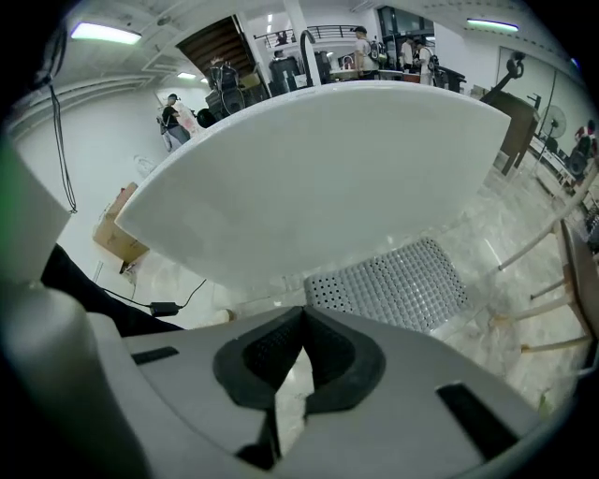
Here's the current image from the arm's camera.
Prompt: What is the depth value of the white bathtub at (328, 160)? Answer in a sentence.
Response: The depth at the white bathtub at (328, 160) is 23.4 cm.

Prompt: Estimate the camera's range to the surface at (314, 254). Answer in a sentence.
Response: Relative to the camera, the surface at (314, 254) sits at a depth of 49.2 cm.

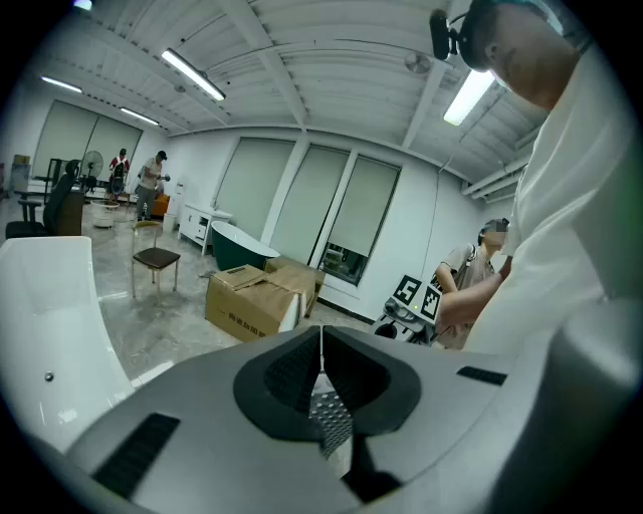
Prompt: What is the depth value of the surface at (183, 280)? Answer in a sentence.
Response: The depth at the surface at (183, 280) is 144.5 cm.

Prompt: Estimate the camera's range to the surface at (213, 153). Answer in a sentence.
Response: Relative to the camera, the surface at (213, 153) sits at a depth of 270.9 cm.

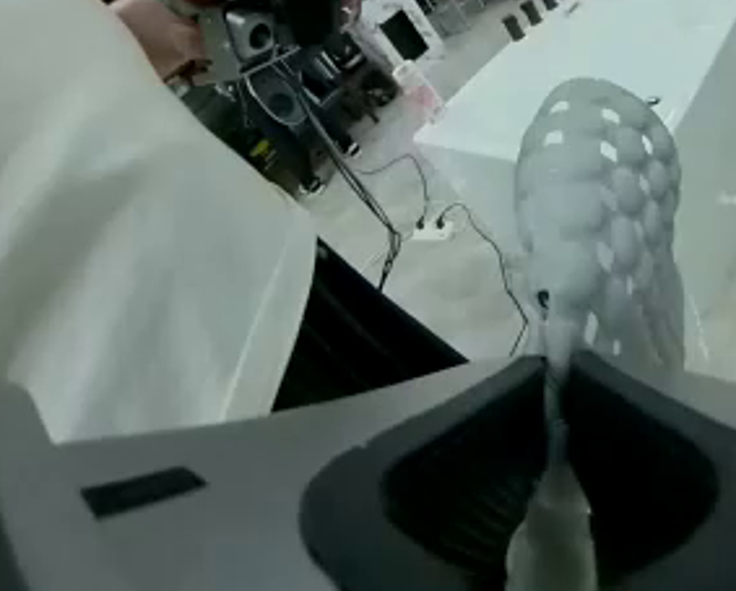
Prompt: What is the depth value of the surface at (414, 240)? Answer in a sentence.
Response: The depth at the surface at (414, 240) is 182.1 cm.

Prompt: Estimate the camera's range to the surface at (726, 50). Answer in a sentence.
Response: Relative to the camera, the surface at (726, 50) sits at a depth of 42.7 cm.

